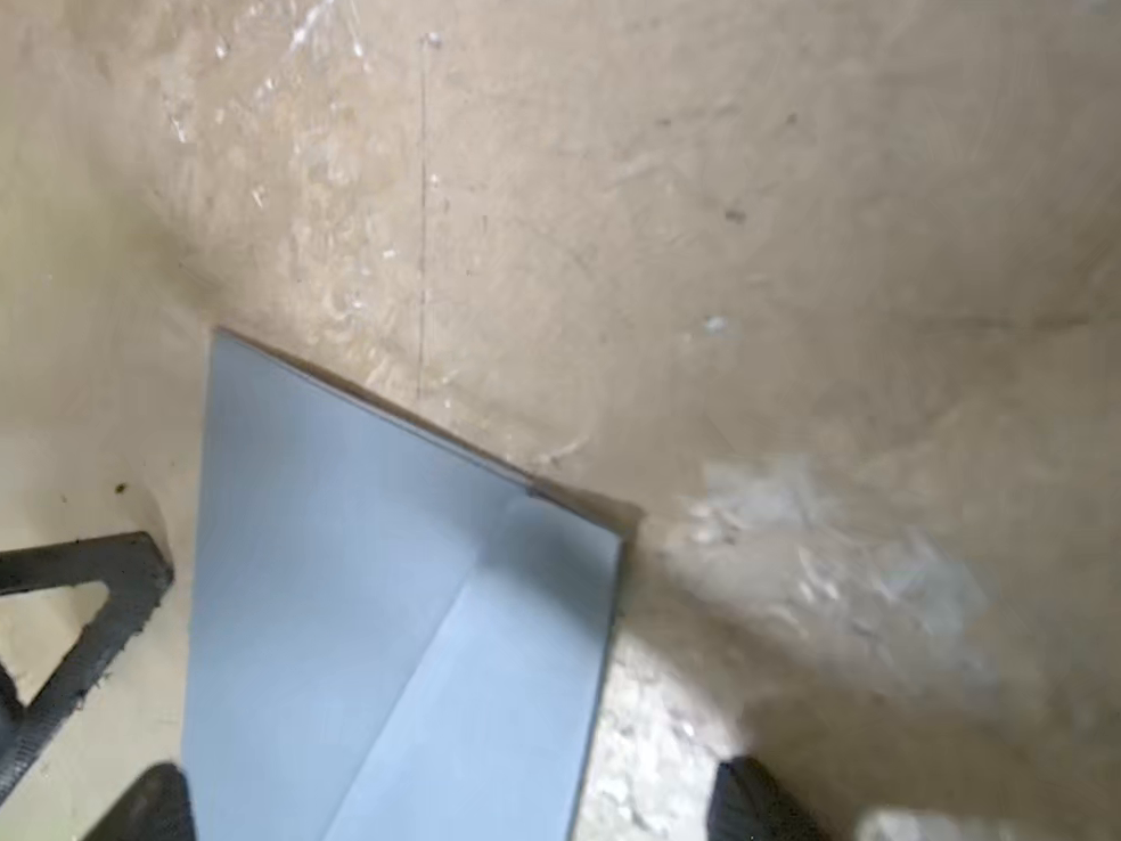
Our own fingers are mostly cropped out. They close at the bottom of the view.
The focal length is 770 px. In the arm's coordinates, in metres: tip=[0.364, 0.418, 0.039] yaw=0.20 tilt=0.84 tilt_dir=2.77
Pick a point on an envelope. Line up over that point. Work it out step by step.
Envelope: at (402, 590)
Where the gripper would land: (563, 733)
Offset right in the image ≈ -0.034 m
Offset up in the image ≈ 0.012 m
Image right, in the arm's axes = (cos(yaw), sin(yaw)) = (cos(0.20), sin(0.20)) = (0.980, 0.199)
Image up, in the arm's axes = (-sin(yaw), cos(yaw)) = (-0.199, 0.980)
Move = offset right × image right + offset up × image up = -0.034 × (0.980, 0.199) + 0.012 × (-0.199, 0.980) = (-0.036, 0.005) m
Target = tip + move = (0.364, 0.418) + (-0.036, 0.005) = (0.328, 0.423) m
Length of the move = √((-0.036)² + 0.005²) = 0.036 m
Already lined up (within 0.02 m)? 0.036 ≥ 0.02, so no
